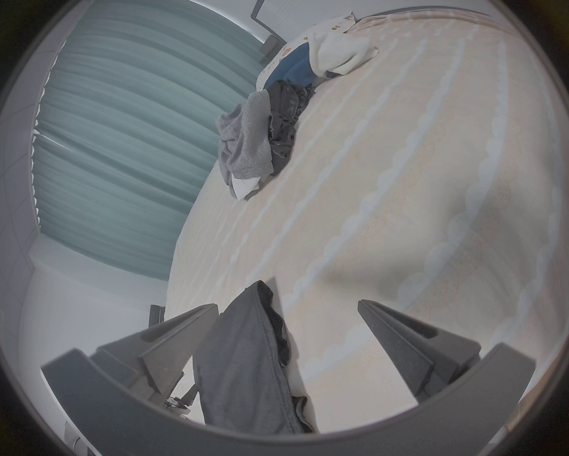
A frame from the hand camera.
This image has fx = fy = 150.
Which of point (339,147) or point (275,158) is the shorter distance from the camera?
Point (339,147)
Point (289,178) farther than point (348,272) by?
0.116 m
depth of point (410,174)
0.109 m
How much distance separates the camera from point (316,284)?
0.149 m
what is distance of point (268,305) to the camera
0.172 m
How far do you reckon point (275,158) is from point (268,305)?
0.231 m
In the actual world, point (410,174) is how far from point (316,284)?
0.138 m
